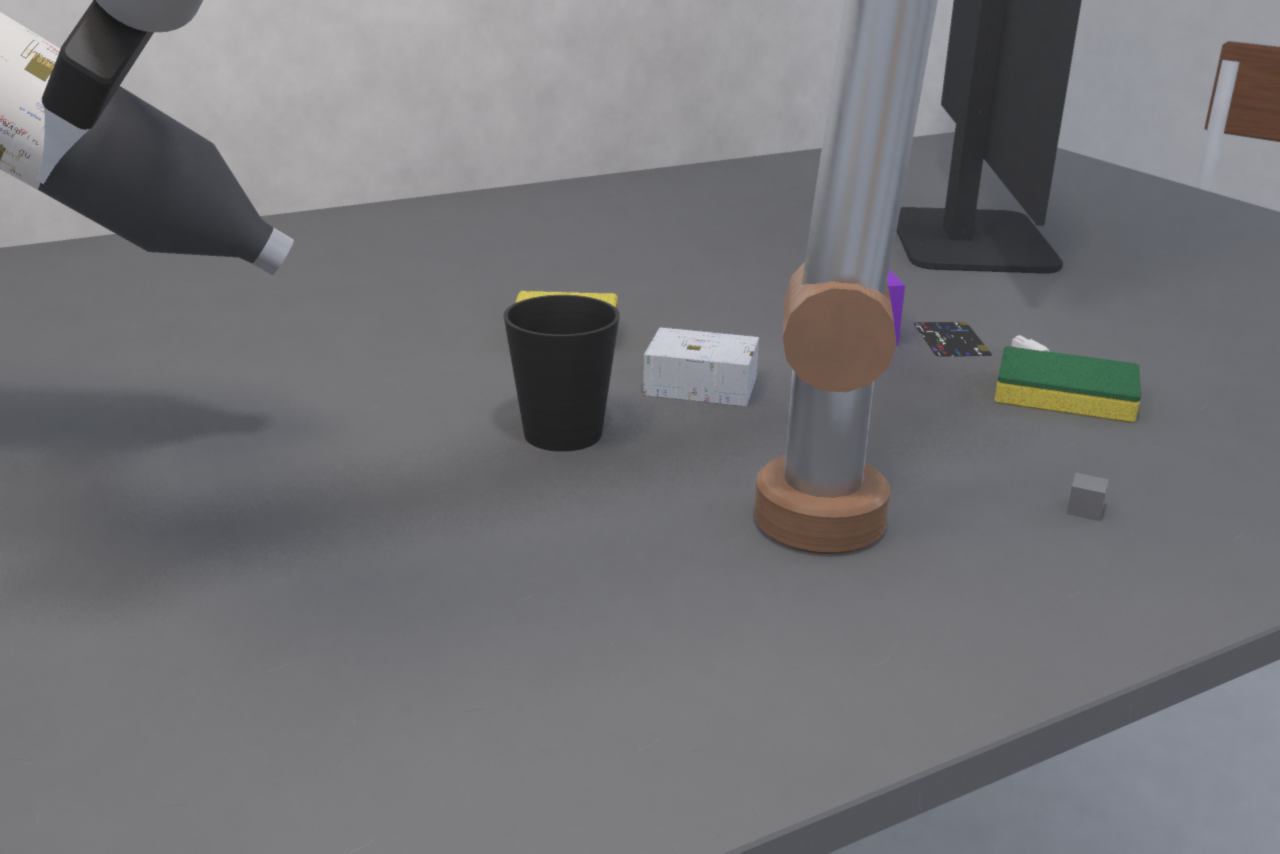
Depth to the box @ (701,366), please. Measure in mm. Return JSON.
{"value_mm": 1038}
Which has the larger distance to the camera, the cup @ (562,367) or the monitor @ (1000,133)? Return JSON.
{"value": "monitor"}
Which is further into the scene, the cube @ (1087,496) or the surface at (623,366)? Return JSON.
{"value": "surface at (623,366)"}
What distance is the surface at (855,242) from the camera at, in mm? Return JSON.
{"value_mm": 757}
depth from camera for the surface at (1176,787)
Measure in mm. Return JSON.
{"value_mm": 1694}
